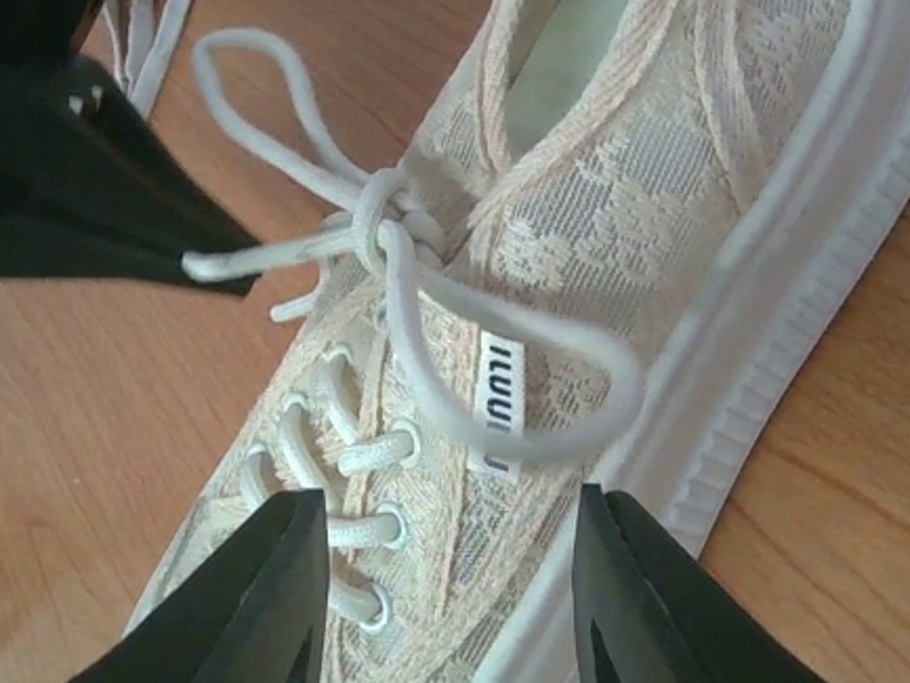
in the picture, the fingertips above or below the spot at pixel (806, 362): Below.
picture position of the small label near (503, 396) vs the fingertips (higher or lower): Higher.
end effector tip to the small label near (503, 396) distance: 4.4 cm.
